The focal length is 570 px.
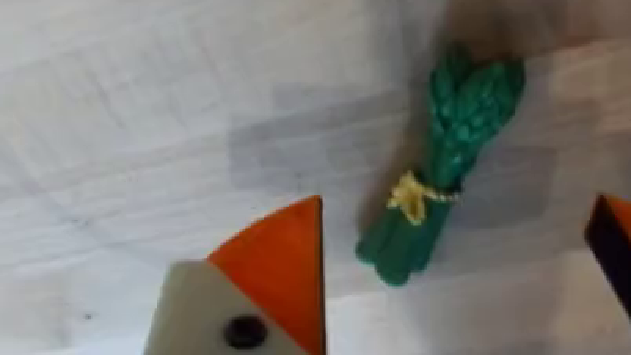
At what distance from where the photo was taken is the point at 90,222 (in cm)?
26.1

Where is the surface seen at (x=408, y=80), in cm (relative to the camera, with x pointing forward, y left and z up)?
(22.1, -3.6, 3.7)

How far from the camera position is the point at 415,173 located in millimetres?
224

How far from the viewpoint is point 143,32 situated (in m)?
0.220

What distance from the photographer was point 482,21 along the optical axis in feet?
0.688

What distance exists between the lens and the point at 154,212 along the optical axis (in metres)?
0.256

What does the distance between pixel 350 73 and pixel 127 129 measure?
9.5 centimetres

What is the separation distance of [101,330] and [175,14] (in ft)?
0.547

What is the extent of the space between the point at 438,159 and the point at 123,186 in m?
0.136

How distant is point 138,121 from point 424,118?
11.6 centimetres

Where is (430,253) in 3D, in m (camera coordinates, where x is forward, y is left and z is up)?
(0.238, -0.048, -0.032)

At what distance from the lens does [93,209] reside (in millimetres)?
257

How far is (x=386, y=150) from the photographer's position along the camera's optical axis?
0.235m

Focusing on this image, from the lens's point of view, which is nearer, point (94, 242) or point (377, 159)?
point (377, 159)

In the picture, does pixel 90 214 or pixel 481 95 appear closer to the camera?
pixel 481 95

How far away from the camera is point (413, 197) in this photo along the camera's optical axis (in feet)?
0.726

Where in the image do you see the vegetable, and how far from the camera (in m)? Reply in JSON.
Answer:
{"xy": [444, 165], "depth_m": 0.212}

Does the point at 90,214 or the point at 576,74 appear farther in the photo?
the point at 90,214
